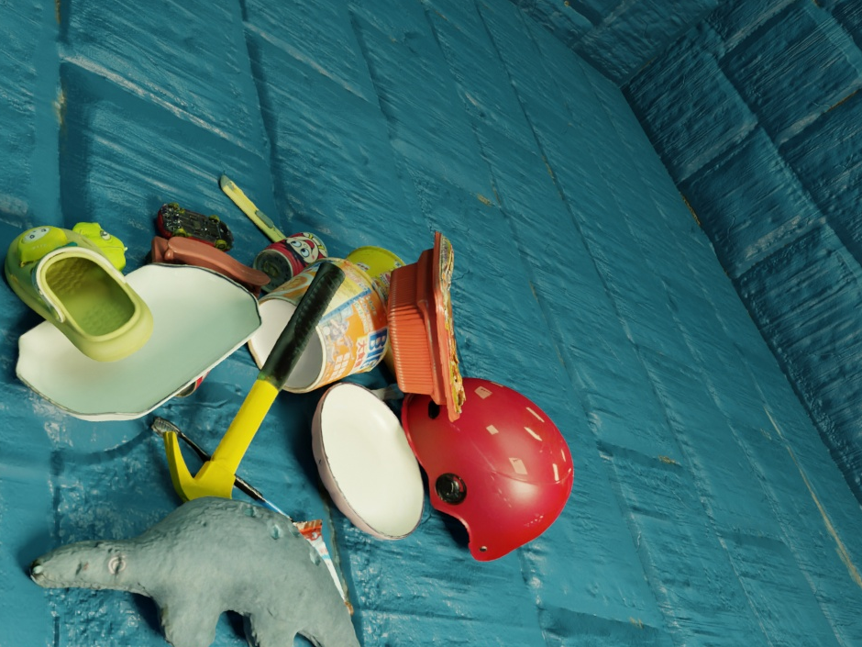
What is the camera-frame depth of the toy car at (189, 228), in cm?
104.5
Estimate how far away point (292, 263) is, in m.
1.074
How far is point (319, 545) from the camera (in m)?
0.858
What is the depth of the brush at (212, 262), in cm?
98.4
